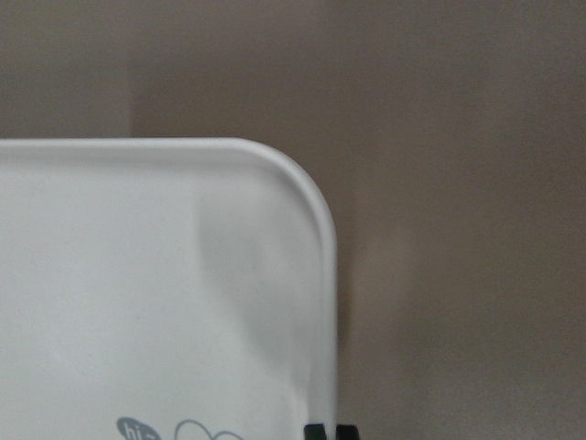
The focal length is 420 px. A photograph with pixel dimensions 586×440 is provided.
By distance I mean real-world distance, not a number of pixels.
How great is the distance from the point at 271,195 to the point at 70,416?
0.157m

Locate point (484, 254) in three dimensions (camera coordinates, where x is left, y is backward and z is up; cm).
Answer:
(-9.9, -21.9, -1.9)

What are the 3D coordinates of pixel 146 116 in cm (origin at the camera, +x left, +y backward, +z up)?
(10.0, -28.7, 6.9)

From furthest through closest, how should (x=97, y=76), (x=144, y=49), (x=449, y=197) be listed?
(x=97, y=76), (x=144, y=49), (x=449, y=197)

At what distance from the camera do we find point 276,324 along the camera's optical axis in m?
0.212

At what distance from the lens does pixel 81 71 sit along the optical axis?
30.2cm

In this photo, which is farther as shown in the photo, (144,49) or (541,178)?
(144,49)

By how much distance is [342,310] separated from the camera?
259 millimetres

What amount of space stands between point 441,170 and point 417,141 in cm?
1.9

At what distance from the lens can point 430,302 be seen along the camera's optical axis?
9.31 inches

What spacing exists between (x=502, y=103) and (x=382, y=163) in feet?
0.210

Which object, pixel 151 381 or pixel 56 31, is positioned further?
pixel 56 31

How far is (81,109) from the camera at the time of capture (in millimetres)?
310

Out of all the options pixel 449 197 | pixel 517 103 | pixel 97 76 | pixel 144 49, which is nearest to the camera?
pixel 517 103

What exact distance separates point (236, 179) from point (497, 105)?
0.430 feet

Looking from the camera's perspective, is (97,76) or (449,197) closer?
(449,197)

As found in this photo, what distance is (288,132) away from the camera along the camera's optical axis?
0.248 metres

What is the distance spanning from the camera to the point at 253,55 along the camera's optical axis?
0.247 m

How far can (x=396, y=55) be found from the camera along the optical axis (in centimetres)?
21.6

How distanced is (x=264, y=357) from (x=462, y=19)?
189mm

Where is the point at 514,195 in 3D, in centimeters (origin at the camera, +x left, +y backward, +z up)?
(-10.8, -20.8, 1.1)

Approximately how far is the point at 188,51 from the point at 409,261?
7.27 inches

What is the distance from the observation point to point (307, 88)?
23.8cm
